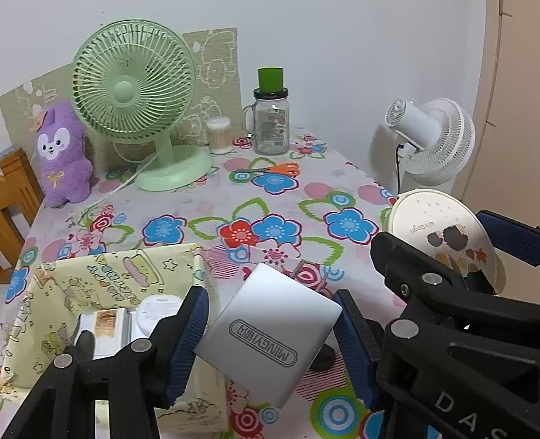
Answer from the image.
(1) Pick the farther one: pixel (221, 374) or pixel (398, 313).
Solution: I think pixel (398, 313).
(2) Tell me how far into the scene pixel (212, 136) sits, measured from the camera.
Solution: Roughly 595 millimetres from the viewpoint.
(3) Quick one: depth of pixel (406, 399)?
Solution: 49 millimetres from the camera.
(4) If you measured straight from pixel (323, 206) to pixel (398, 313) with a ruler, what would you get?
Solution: Straight line: 217 millimetres.
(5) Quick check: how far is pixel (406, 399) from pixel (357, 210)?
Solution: That's roughly 408 millimetres.
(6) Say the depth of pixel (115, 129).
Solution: I'd estimate 385 millimetres.
